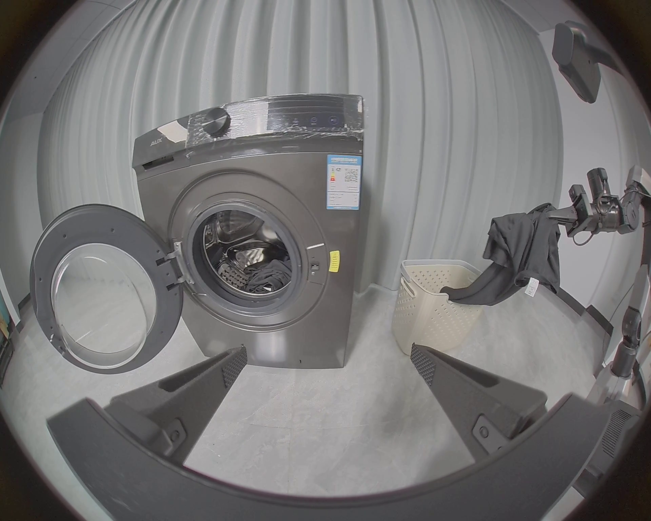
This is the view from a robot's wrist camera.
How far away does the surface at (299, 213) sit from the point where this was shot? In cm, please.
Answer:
36.7
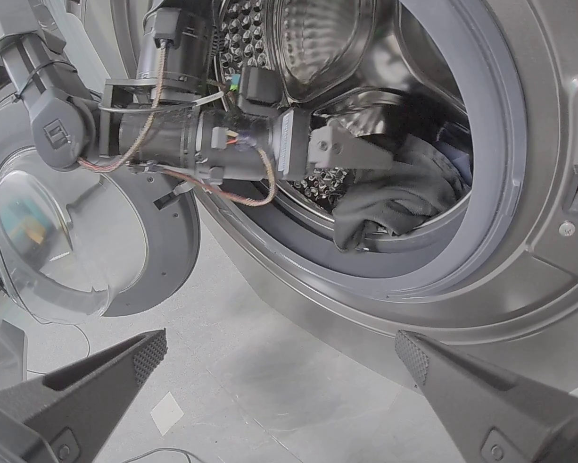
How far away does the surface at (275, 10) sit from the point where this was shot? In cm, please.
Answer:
34.6
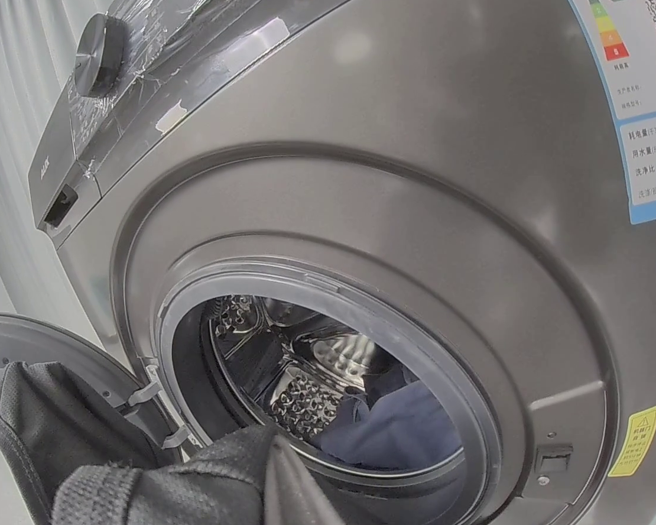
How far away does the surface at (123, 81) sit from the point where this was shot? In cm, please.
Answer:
14.6
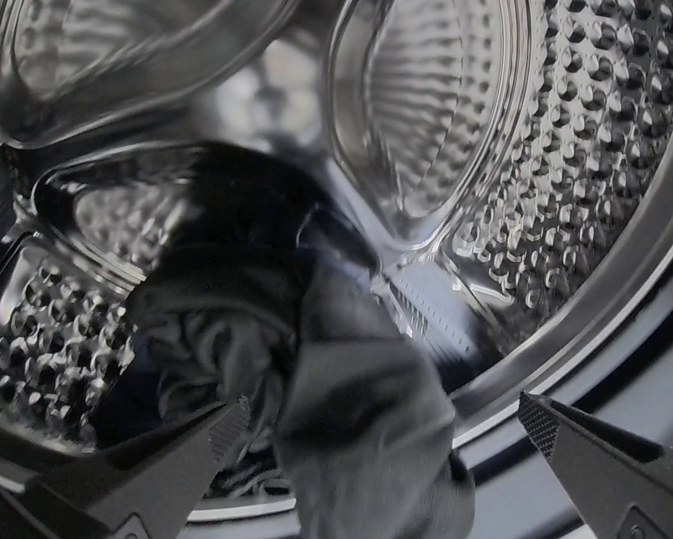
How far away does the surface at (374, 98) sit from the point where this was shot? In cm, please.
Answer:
20.9
